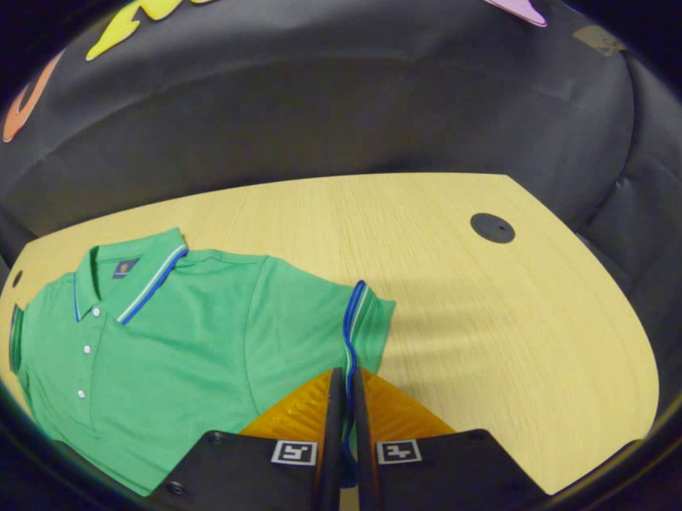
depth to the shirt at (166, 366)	13 centimeters
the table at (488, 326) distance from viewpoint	16 centimeters
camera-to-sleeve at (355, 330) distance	17 centimeters
